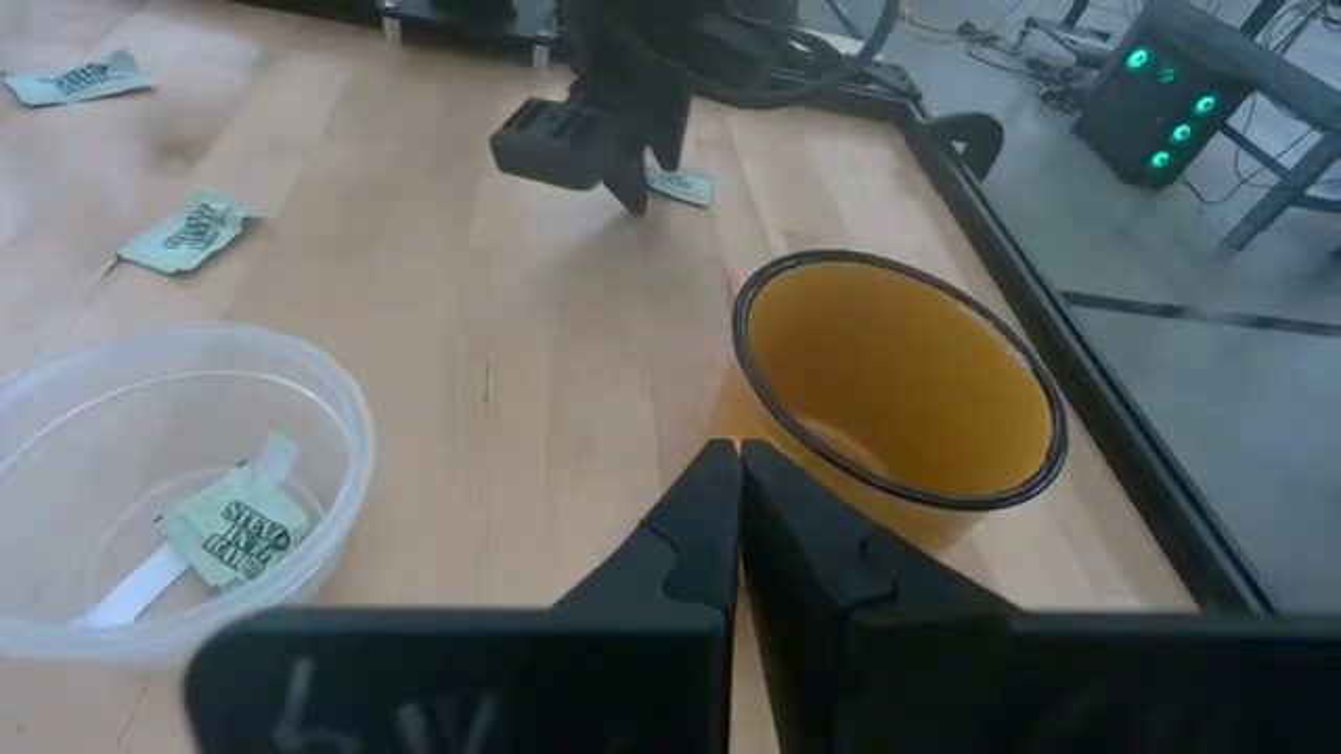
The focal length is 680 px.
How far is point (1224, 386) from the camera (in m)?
2.118
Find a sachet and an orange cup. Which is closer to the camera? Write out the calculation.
Sachet: at (237, 526), depth: about 21.7 cm
Orange cup: at (899, 398), depth: about 27.5 cm
Comparison: 21.7 < 27.5
Closer to the camera: sachet
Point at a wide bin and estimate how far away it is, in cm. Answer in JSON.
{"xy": [179, 482], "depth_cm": 23.0}
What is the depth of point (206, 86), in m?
0.402
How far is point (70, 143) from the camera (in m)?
0.342
